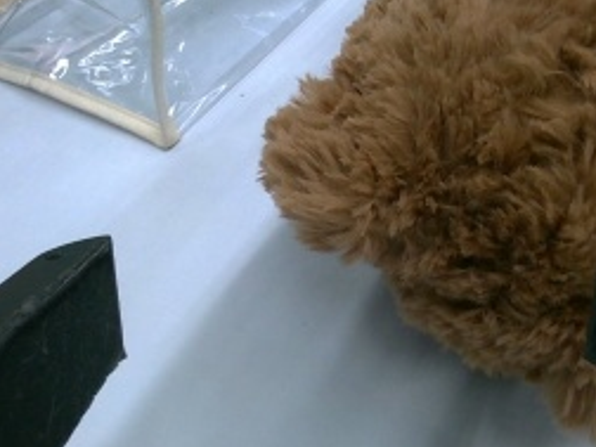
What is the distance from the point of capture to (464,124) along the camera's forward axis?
3.86 inches

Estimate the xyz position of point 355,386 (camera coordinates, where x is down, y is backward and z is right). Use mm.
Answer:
(61, -192, 22)

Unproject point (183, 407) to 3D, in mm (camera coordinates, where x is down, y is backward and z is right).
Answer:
(70, -194, -43)

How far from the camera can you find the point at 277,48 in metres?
0.322

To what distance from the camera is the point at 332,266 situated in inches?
8.84

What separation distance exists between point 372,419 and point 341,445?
0.047 ft

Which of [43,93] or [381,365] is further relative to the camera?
[43,93]

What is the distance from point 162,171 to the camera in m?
0.269

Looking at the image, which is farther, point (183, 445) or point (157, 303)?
point (157, 303)

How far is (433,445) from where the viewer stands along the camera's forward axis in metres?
0.177

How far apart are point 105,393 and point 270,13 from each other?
0.260 m

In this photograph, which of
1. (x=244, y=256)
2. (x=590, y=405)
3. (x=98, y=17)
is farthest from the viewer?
(x=98, y=17)

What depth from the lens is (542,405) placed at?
18.0cm

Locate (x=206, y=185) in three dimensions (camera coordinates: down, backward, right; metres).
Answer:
(-0.019, -0.260, -0.046)

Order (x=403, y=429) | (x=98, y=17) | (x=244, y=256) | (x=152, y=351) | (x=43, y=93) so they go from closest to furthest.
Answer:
1. (x=403, y=429)
2. (x=152, y=351)
3. (x=244, y=256)
4. (x=43, y=93)
5. (x=98, y=17)

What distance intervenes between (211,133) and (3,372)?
23.0 cm

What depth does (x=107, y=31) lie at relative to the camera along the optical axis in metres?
0.352

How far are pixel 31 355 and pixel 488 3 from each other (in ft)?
0.333

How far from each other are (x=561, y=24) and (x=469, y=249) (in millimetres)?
45

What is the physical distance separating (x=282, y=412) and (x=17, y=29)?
33.4 cm

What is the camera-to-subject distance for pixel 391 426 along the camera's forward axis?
18.2 cm

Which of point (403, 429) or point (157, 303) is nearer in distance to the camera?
point (403, 429)

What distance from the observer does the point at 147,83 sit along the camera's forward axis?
0.312 m
